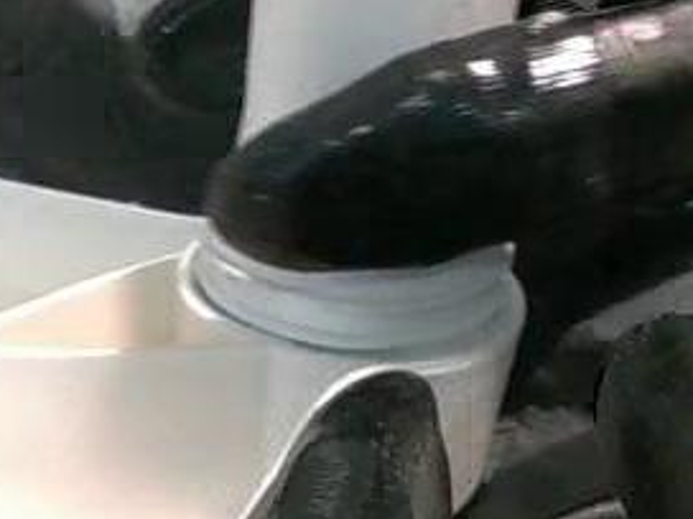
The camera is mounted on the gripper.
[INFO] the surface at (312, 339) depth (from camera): 5.1 inches
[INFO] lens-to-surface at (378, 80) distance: 4.7 inches
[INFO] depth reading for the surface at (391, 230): 4.7 inches
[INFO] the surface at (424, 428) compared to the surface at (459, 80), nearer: the surface at (424, 428)
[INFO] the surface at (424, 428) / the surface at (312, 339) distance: 1.5 inches
